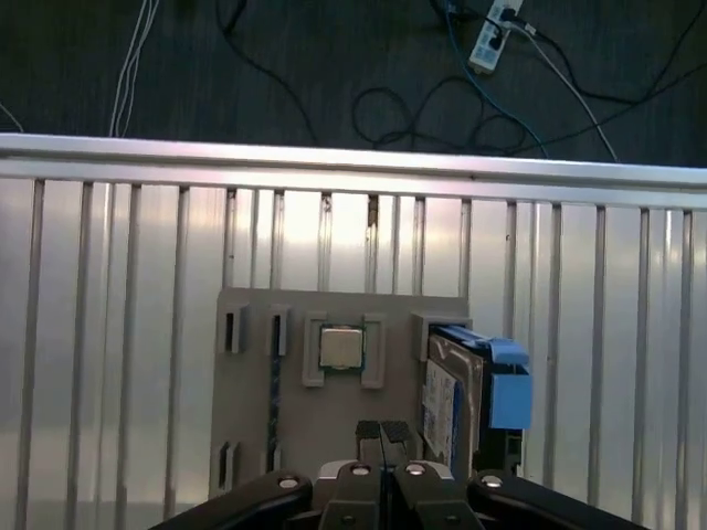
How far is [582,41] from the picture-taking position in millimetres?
1252

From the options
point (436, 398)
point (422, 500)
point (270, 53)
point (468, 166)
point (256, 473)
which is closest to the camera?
point (422, 500)

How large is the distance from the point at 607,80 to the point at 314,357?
134.1cm

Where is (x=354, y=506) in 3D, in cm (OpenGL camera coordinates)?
(0.1, -5.1, -9.4)

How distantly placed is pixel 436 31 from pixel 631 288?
1.10 metres

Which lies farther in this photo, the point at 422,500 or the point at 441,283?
the point at 441,283

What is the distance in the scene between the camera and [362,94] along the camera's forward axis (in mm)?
1219

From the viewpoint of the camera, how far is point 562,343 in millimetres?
375

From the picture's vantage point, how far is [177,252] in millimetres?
368

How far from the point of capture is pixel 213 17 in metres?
1.21

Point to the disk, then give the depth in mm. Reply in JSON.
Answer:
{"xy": [440, 402], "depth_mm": 286}

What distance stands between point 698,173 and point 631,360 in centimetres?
17.6

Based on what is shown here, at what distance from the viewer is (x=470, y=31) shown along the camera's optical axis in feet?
4.06

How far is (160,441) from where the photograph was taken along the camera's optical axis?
360 millimetres

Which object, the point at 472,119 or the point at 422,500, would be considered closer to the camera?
the point at 422,500

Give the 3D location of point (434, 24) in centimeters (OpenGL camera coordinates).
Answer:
(23.5, 70.1, -123.2)

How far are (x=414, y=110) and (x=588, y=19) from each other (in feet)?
1.91

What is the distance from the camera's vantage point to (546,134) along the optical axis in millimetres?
1239
